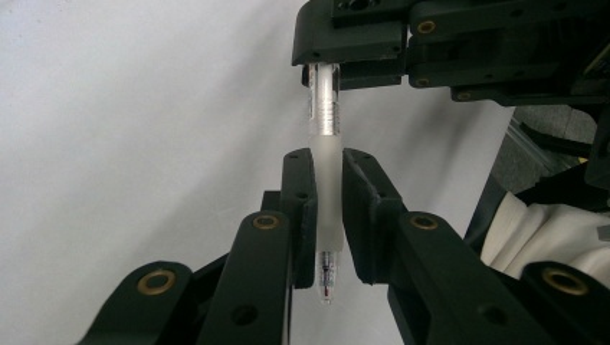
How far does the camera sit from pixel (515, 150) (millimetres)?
1137 millimetres
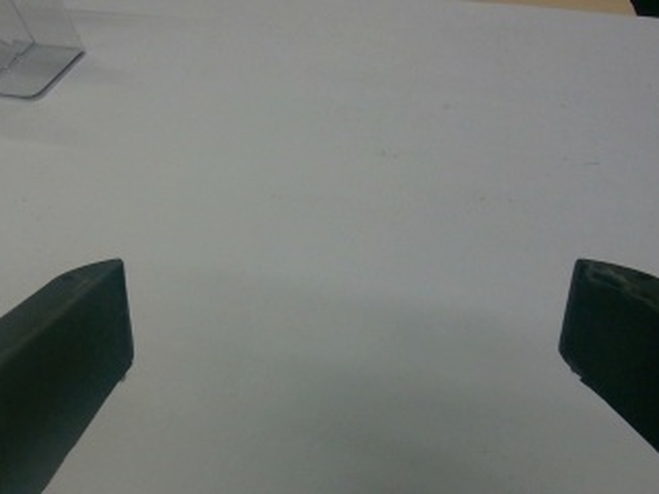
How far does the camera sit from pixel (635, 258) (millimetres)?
186 millimetres
